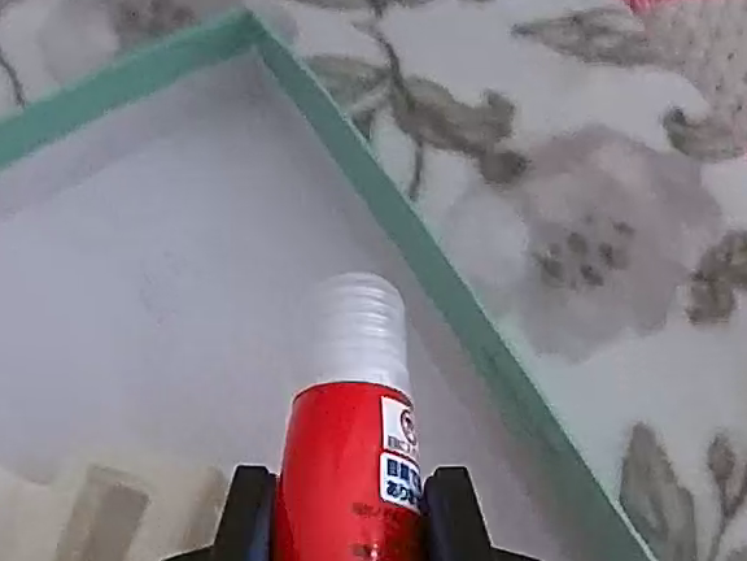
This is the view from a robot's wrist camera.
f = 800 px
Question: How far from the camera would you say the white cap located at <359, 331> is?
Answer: 122 millimeters

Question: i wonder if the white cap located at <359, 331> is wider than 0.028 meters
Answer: no

